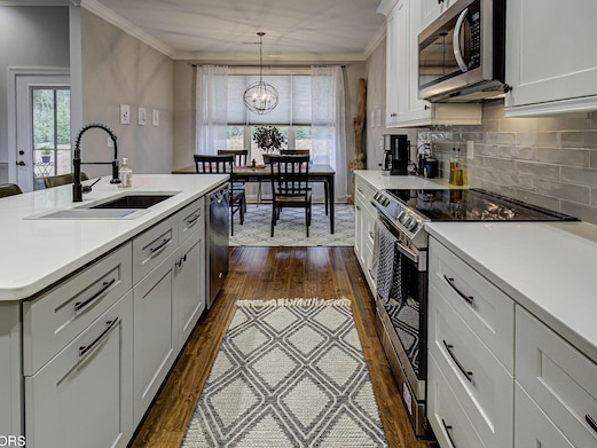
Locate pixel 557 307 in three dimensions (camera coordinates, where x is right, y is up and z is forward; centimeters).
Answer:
(48, -16, 93)

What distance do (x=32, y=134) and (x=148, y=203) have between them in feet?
12.2

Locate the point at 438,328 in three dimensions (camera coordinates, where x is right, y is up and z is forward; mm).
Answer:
(492, -367, 1746)

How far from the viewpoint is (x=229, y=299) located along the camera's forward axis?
3668 millimetres

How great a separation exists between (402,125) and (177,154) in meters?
6.12

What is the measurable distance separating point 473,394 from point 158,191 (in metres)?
2.08

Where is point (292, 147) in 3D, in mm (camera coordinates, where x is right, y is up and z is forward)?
(-109, 1426, 9152)

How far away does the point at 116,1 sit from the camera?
537 cm

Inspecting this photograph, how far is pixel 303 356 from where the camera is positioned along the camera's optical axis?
8.82ft

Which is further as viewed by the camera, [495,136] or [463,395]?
[495,136]

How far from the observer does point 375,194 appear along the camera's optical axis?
3301mm

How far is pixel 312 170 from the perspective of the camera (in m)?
6.46

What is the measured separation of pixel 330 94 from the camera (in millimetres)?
8848

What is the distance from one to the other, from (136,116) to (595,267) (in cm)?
664

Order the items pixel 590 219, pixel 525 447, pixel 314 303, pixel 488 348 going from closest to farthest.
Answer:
pixel 525 447, pixel 488 348, pixel 590 219, pixel 314 303

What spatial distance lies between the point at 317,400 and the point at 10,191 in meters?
2.03

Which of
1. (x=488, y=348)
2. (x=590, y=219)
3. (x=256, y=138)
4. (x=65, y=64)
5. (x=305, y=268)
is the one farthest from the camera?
(x=256, y=138)

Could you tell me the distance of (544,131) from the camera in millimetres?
2113

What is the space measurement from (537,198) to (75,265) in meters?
1.90

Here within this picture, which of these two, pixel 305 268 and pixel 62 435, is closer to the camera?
pixel 62 435

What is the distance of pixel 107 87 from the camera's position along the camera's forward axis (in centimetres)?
578

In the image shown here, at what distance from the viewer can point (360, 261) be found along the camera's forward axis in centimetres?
434
